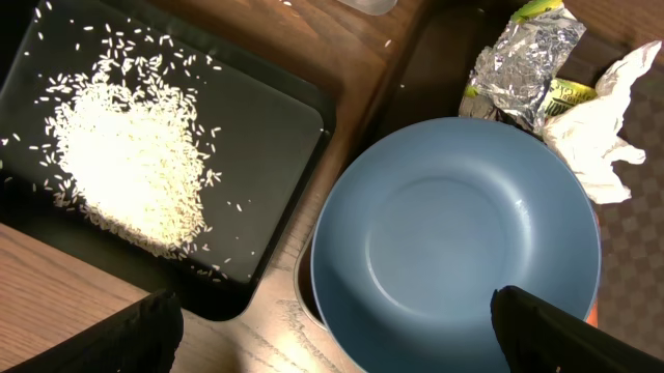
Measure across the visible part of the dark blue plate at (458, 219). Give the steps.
Physical span ≈ 19.7 cm
Edges: (313, 245), (599, 245)
Span in the image = 599 - 313 = 286 px
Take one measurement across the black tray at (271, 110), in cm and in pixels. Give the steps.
Physical span ≈ 19.8 cm
Edges: (76, 257), (187, 25)
Span in the image = sqrt((187 - 76)^2 + (257 - 25)^2) = 257 px
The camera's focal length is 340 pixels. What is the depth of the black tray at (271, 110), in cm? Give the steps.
Depth = focal length * physical span / span in the image = 340 * 19.8 / 257 = 26.2 cm
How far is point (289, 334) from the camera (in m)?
0.29
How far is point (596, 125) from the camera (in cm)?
24.7
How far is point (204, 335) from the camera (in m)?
0.29
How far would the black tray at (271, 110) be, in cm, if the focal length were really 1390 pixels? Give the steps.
Depth = focal length * physical span / span in the image = 1390 * 19.8 / 257 = 107.1 cm
